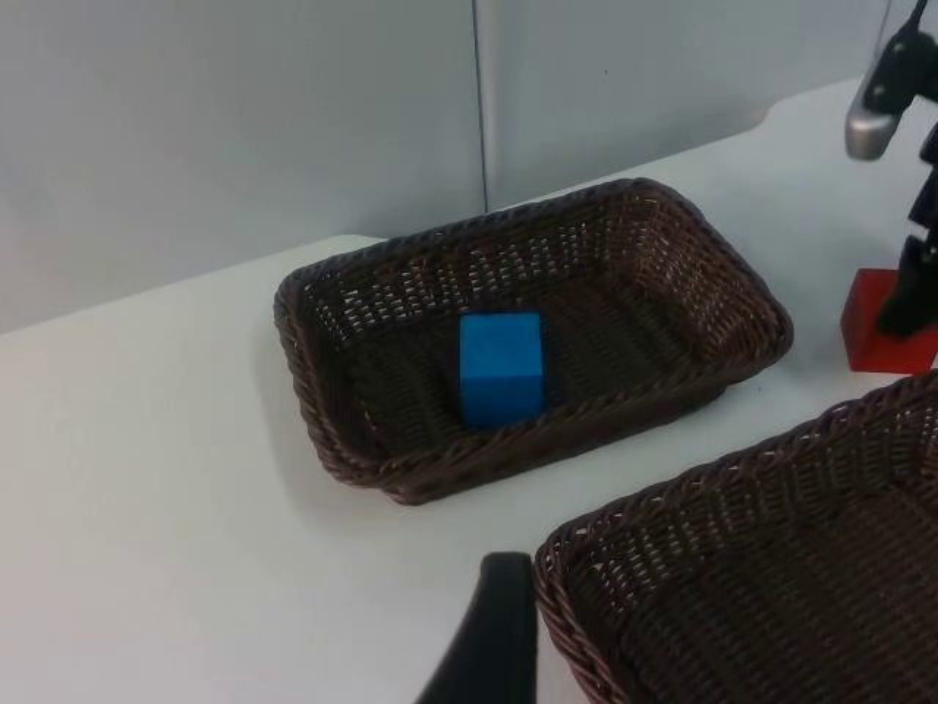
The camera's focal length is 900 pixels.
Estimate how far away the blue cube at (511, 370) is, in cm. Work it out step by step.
Actual span: about 5.0 cm
Endpoints: (459, 370), (544, 370)
Span in the image = 544 - 459 = 85 px
Distance from the camera = focal length * actual span / span in the image = 900 * 5.0 / 85 = 52.9 cm
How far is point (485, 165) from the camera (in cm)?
75.1
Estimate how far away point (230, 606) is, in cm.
50.7
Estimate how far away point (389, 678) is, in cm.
47.3
